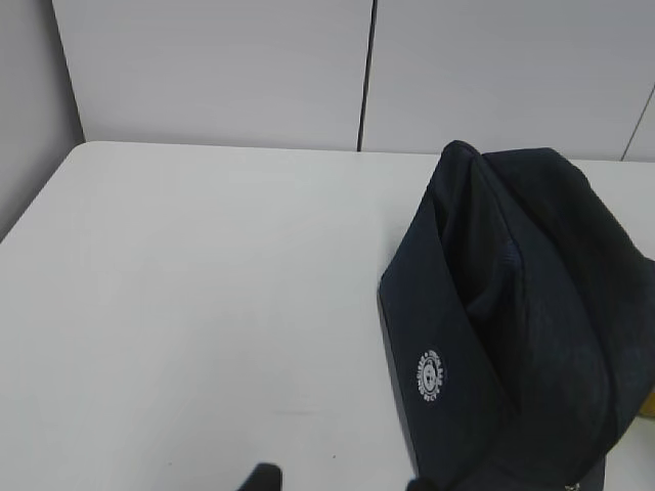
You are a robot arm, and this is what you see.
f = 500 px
1. What's the depth of the bag at pixel (512,327) in this frame? Tell me briefly.
The bag at pixel (512,327) sits about 33.0 cm away.
2. What's the depth of pixel (250,256) in this frame? Tell me briefly.
Pixel (250,256) sits about 57.0 cm away.
3. What's the depth of pixel (573,35) in this frame? Tell me briefly.
Pixel (573,35) sits about 70.6 cm away.
4. What's the depth of pixel (62,121) in this frame? Tell me briefly.
Pixel (62,121) sits about 76.3 cm away.
5. What's the depth of pixel (162,477) in this frame? Tell me briefly.
Pixel (162,477) sits about 38.7 cm away.
6. What's the depth of pixel (186,441) in this frame? Tell me briefly.
Pixel (186,441) sits about 40.7 cm away.
7. How far does the camera sit from pixel (481,124)? Tell me briefly.
The camera is 78.8 cm from pixel (481,124).
